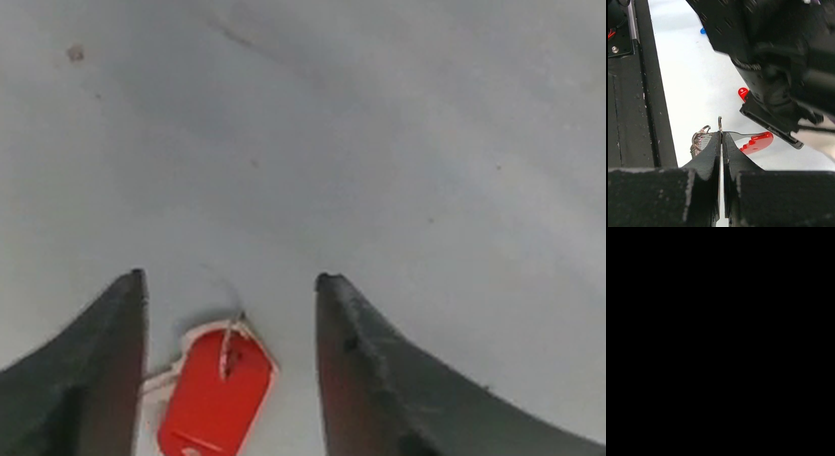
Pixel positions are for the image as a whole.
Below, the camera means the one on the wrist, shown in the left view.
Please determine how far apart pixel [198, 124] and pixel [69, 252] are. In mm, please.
49 millimetres.
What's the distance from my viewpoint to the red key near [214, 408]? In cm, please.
20.4 centimetres.
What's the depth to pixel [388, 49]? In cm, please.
16.5 centimetres.
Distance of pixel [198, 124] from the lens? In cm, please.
17.7 centimetres.
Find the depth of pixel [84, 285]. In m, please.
0.199 metres.
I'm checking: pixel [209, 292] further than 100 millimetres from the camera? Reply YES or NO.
YES.
